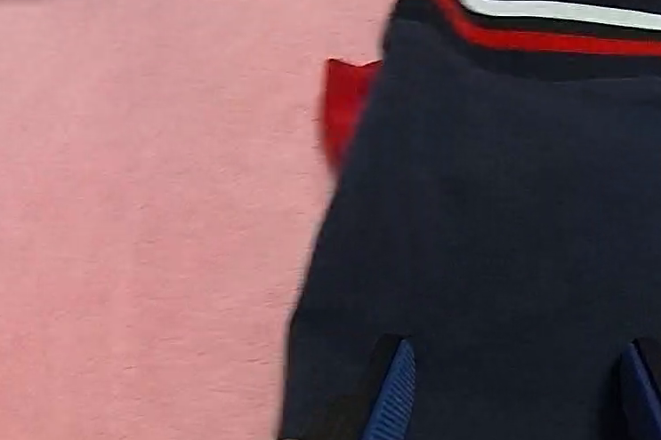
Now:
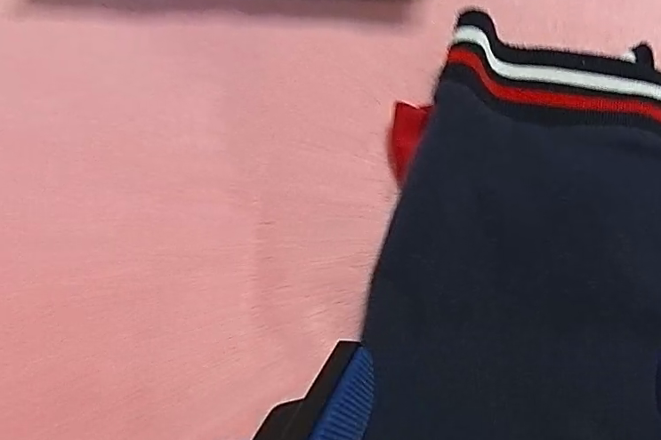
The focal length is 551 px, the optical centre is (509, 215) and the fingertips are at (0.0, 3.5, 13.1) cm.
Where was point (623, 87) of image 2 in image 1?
[647, 23]
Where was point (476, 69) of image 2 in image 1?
[443, 3]
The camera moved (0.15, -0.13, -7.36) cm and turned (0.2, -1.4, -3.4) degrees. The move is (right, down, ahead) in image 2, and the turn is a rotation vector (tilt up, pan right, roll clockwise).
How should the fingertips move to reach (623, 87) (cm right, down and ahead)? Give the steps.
In image 1: (647, 23)
Lens distortion: too large to triangulate
Depth ≈ 23.6 cm
Right of the camera ≈ 5.0 cm
Down from the camera ≈ -5.7 cm
From the fingertips = (right, down, depth) - fingertips = (5.0, -5.7, 23.6) - (0.0, 3.5, 13.1) = (5.0, -9.2, 10.5) cm
If I closed now, would that point be between the fingertips? no
